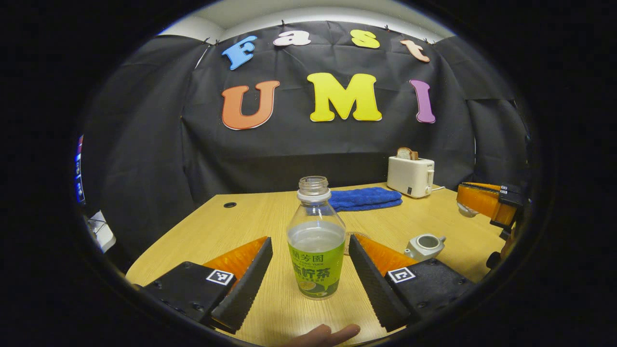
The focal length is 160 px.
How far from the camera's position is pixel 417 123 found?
2.027ft

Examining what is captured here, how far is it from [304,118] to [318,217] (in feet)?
1.901

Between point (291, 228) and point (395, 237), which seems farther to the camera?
point (395, 237)

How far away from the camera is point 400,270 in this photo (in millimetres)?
67

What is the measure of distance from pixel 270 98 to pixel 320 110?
23.5 cm

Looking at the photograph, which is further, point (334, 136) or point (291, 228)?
point (334, 136)

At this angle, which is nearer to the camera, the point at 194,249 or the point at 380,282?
the point at 380,282

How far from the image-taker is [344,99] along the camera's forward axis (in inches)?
23.28

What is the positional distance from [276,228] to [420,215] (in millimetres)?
416

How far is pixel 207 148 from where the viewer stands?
61.0cm

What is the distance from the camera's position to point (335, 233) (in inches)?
5.20

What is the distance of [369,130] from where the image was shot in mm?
623

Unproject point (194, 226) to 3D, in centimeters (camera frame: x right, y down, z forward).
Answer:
(-34.4, 16.9, 34.5)

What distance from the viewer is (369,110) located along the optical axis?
1.971 feet

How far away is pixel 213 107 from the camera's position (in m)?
0.583

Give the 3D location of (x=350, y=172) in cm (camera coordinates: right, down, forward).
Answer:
(18.7, -1.9, 67.1)

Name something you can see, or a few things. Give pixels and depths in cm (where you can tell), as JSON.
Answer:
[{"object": "open-topped white teapot", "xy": [424, 246]}, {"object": "white toaster", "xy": [410, 176], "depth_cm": 48.4}, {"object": "pale wooden table", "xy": [231, 226], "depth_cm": 36.8}, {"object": "folded blue towel", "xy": [365, 198], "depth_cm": 44.9}, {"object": "uncapped water bottle", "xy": [315, 238]}]

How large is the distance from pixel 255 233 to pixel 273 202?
0.220 metres
